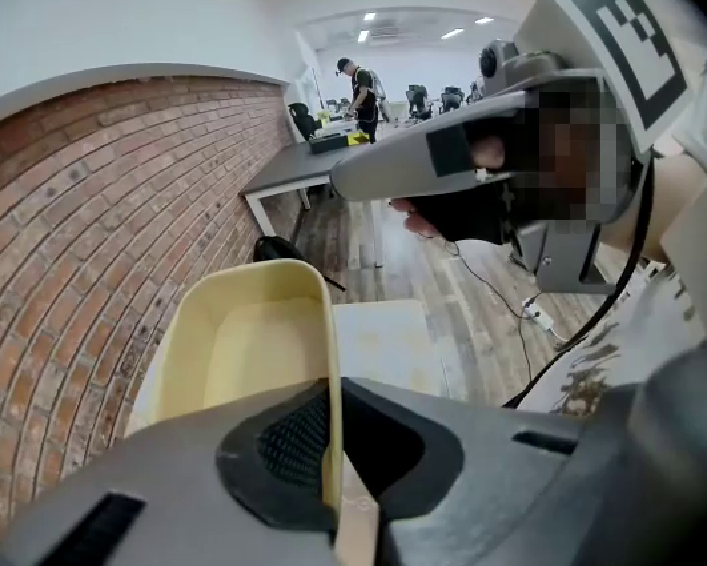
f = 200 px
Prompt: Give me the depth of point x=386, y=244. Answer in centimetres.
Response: ~169.1 centimetres.

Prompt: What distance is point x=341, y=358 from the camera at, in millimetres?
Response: ~311 millimetres.

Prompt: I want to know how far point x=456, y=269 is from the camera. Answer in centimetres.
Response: ~141.2 centimetres.

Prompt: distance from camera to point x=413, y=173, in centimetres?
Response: ~8.7 centimetres.

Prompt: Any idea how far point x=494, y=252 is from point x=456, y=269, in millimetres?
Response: ~415 millimetres.

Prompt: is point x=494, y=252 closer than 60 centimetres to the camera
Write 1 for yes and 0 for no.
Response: 0

